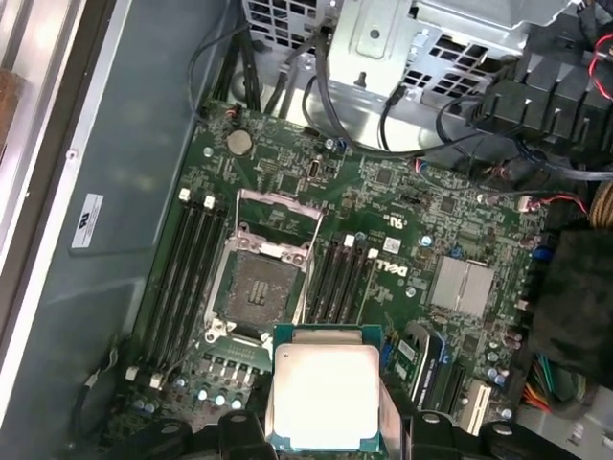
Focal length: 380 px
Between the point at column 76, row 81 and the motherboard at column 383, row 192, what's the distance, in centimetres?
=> Best guess: 23 cm.
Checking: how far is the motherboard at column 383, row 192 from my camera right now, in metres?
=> Somewhere near 0.32 m.
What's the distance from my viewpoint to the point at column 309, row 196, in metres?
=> The depth is 0.32 m.
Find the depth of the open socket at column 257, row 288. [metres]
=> Depth: 0.31 m.
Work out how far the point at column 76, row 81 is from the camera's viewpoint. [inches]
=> Looks like 6 in.
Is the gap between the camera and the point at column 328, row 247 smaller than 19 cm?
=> No.
